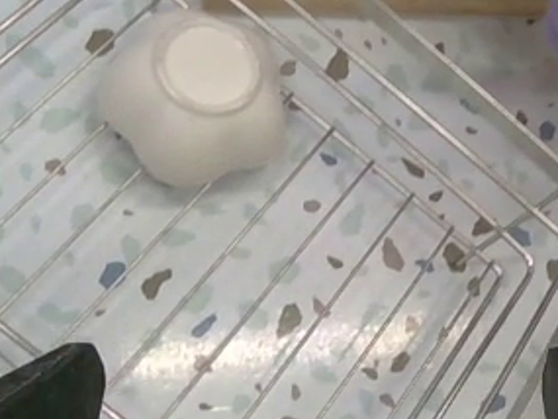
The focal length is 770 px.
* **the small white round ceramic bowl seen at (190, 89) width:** 0.09 meters
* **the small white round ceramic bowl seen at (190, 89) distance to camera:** 0.37 meters
